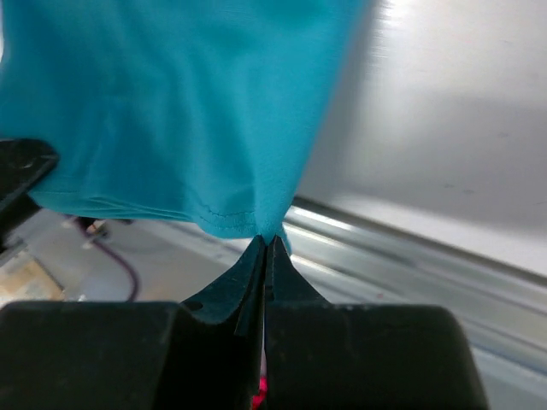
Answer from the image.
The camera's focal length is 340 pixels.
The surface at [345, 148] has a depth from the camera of 148 mm.
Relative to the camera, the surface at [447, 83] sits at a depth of 112 mm.
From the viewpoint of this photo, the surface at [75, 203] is 173 mm away.
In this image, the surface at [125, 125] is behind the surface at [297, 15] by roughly 59 mm.
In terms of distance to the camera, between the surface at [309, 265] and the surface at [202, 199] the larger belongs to the surface at [309, 265].
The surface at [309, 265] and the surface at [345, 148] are 97 mm apart.
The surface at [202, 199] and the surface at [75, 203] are 67 mm apart.
